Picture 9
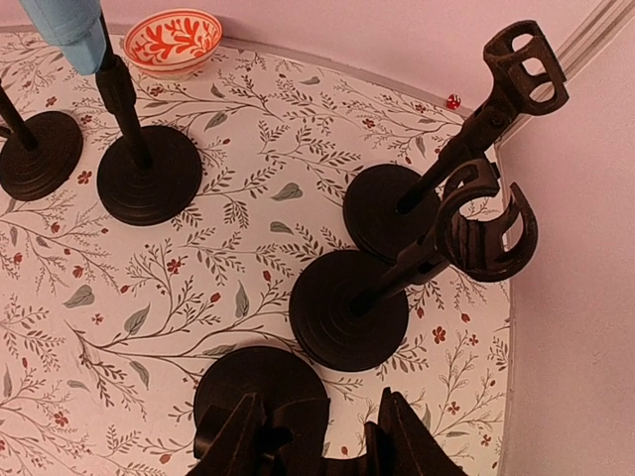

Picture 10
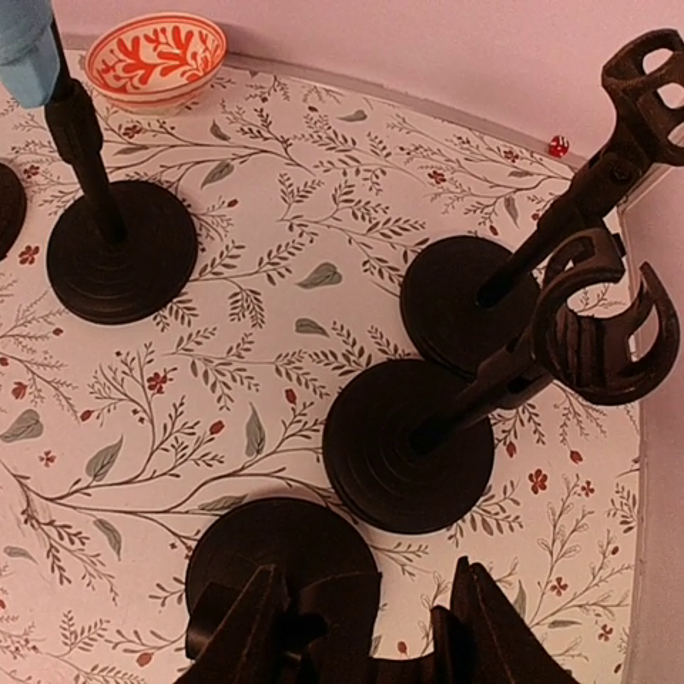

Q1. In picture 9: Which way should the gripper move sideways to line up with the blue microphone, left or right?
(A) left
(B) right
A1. A

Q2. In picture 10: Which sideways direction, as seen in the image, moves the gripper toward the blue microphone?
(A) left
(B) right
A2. A

